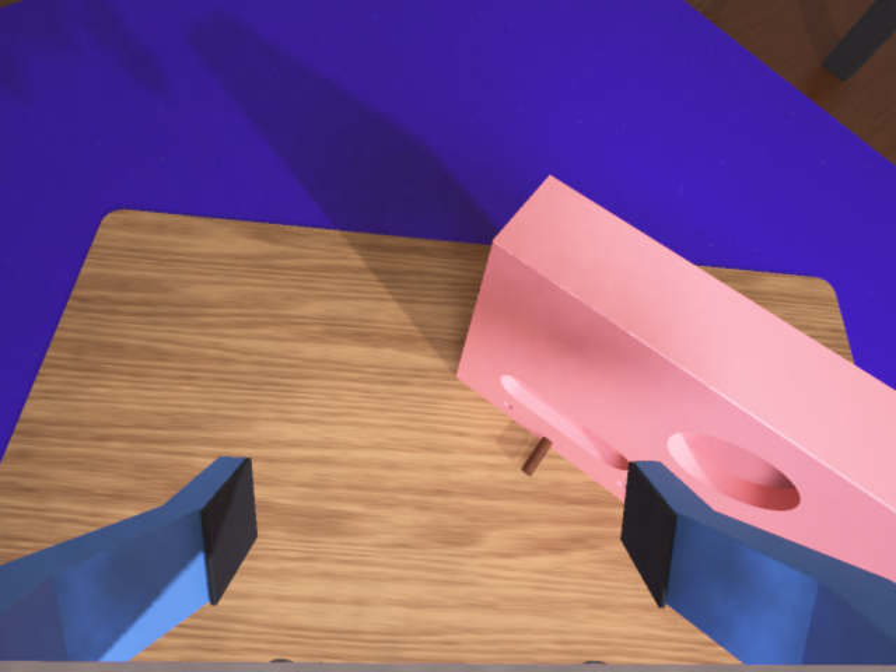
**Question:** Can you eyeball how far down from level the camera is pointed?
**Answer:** ~67 deg

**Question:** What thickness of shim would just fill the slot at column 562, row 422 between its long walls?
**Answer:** ~30 mm

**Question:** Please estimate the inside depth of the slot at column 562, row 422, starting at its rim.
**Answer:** ~8 mm

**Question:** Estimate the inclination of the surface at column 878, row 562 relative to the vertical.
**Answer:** ~0 deg

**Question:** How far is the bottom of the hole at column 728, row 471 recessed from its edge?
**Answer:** ~11 mm

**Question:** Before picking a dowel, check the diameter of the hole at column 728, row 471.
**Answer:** ~49 mm

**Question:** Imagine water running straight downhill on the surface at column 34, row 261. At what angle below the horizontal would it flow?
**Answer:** ~0 deg

